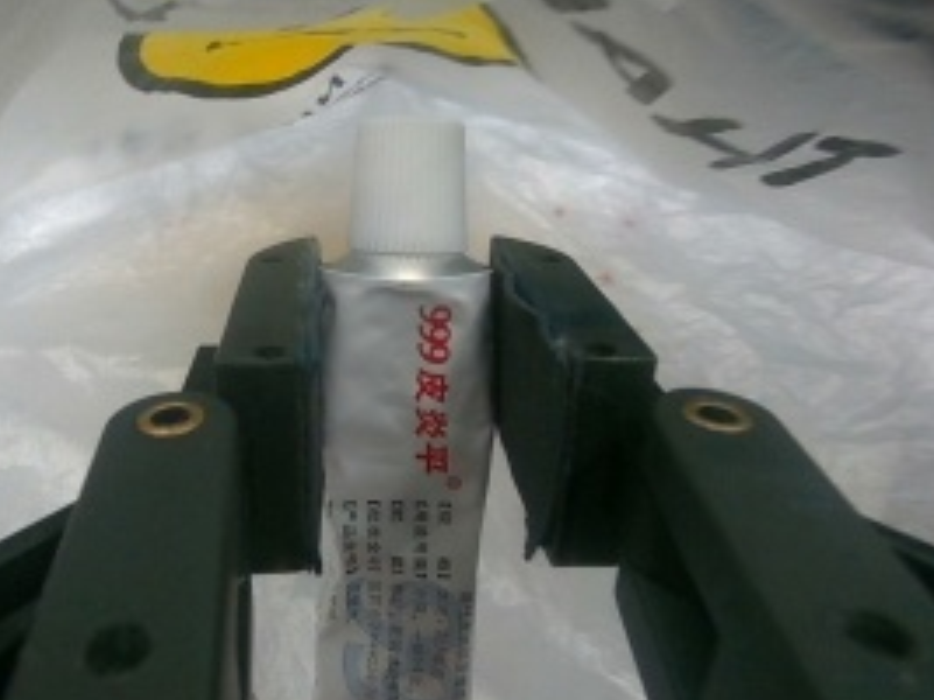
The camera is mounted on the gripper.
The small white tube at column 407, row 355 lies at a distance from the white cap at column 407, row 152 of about 3 cm.
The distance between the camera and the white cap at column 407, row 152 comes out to 11 cm.
